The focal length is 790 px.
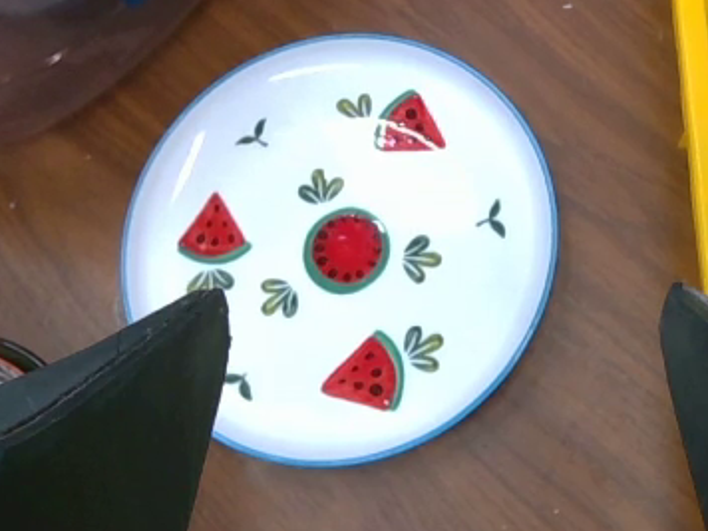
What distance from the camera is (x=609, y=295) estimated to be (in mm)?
346

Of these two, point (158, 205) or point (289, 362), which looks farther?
point (158, 205)

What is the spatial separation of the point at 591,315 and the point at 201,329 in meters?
0.25

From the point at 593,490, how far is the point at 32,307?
0.29 meters

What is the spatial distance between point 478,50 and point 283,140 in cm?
10.9

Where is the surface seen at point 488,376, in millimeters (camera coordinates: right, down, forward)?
(58, 48, 337)

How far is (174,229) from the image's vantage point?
39.6cm

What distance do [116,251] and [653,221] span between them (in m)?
0.27

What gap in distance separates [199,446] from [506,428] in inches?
9.02

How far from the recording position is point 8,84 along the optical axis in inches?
15.14

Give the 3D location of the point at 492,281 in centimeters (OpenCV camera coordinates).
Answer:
(6.3, 0.7, 35.1)

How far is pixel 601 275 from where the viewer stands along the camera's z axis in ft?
1.15

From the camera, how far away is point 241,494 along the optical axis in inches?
14.43

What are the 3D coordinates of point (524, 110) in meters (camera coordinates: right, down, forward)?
(0.084, -0.077, 0.379)

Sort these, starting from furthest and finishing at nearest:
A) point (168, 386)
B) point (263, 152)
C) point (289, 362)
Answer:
point (263, 152) > point (289, 362) > point (168, 386)

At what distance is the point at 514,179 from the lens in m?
0.36

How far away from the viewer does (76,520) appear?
96 mm

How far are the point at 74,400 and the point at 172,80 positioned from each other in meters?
0.36

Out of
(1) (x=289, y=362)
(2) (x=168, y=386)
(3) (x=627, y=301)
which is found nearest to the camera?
(2) (x=168, y=386)

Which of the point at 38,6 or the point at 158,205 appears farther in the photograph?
the point at 158,205

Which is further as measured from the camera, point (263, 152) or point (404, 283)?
point (263, 152)

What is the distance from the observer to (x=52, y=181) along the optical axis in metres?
0.43

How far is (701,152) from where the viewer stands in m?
0.29
